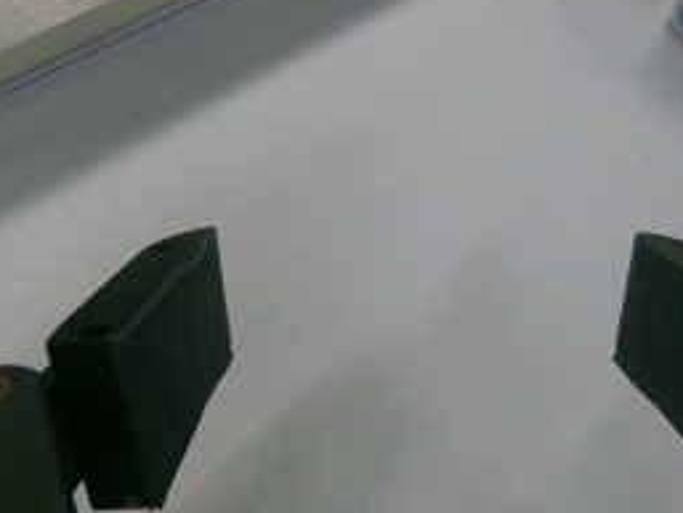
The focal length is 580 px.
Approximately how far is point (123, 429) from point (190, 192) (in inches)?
4.31

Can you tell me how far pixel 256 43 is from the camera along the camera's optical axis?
210 mm

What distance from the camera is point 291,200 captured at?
174 mm

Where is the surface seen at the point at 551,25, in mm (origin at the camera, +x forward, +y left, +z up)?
(217, -80, 88)

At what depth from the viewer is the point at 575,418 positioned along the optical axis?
0.138 m

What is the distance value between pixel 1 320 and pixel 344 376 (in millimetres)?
89

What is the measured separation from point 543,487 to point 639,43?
0.171 meters

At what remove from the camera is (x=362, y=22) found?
0.710ft

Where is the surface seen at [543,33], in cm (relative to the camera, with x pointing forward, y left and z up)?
(21.5, -7.6, 8.4)

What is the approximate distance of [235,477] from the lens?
13.2 centimetres

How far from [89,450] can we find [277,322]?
0.257 ft

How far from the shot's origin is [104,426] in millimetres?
75

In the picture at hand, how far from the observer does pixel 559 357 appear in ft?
0.482

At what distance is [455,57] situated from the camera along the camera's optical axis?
20.7 centimetres

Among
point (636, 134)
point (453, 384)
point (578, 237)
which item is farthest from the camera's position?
point (636, 134)

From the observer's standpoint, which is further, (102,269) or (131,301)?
(102,269)

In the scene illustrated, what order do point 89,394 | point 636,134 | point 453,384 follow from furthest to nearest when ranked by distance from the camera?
point 636,134
point 453,384
point 89,394

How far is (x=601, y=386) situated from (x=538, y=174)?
0.231ft

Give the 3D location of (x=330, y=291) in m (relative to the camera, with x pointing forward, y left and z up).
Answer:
(0.158, 0.003, -0.010)

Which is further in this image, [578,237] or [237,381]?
[578,237]

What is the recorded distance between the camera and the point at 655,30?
216 millimetres

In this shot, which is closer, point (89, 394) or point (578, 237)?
point (89, 394)
